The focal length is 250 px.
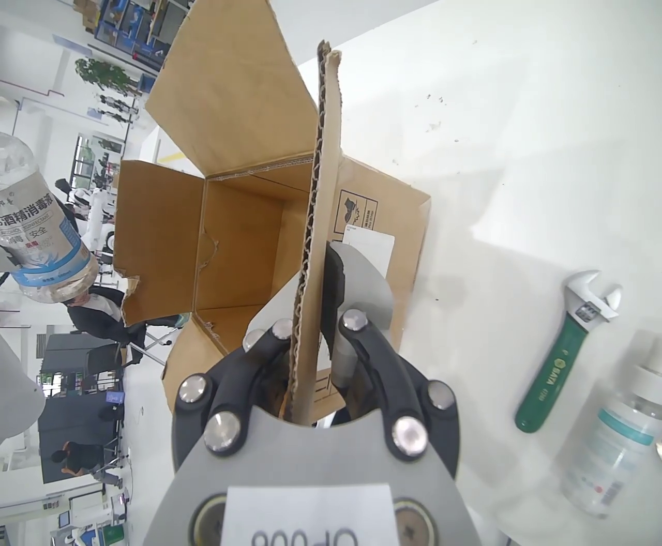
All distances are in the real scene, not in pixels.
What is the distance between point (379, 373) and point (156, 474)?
417.3 centimetres

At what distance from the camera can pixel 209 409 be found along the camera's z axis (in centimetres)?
6.6

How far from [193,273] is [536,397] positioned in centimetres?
41.3

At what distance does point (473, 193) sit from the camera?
0.883 ft

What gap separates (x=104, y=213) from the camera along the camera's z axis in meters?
1.706

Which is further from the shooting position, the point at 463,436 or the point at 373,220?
the point at 463,436

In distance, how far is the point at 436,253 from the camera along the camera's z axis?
292mm

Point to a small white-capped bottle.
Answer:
(616,430)

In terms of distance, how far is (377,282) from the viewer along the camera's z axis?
0.334 feet

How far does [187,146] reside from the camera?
25.2cm

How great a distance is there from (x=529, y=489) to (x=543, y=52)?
16.96 inches

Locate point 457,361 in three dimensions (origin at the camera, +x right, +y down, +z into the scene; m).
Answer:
(0.147, 0.110, 0.263)

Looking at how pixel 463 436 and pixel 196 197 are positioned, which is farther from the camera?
pixel 196 197

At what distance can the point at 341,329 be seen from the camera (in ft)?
0.277

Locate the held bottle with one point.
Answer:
(43, 232)

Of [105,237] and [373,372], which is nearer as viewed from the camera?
[373,372]

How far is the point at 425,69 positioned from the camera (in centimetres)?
32.6

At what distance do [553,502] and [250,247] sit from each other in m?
0.447

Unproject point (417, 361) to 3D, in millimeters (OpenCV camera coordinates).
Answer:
(113, 121, 291)

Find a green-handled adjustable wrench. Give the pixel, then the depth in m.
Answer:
(563, 355), 0.194 m
